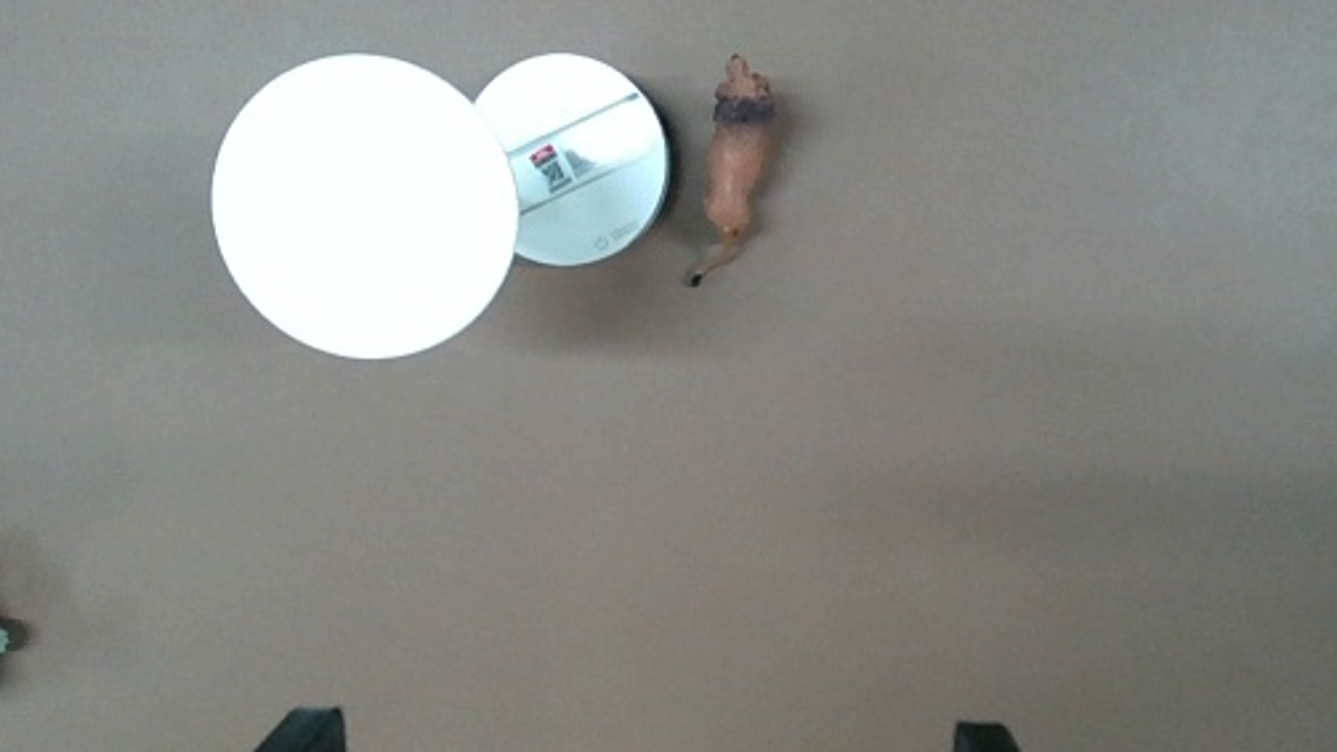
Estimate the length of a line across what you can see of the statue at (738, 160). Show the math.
Actual size ~ 11.6 cm
Edge pixels: (724, 263), (751, 68)
Apparent size = sqrt((751 - 724)**2 + (263 - 68)**2) = 197 px
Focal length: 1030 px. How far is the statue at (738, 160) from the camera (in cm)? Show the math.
Depth = focal length * actual size / apparent size = 1030 * 11.6 / 197 = 60.6 cm
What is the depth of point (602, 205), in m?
0.587
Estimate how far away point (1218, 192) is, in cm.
60.7
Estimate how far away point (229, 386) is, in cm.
64.0
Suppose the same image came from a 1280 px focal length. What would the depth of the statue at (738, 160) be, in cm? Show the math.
Depth = focal length * actual size / apparent size = 1280 * 11.6 / 197 = 75.4 cm
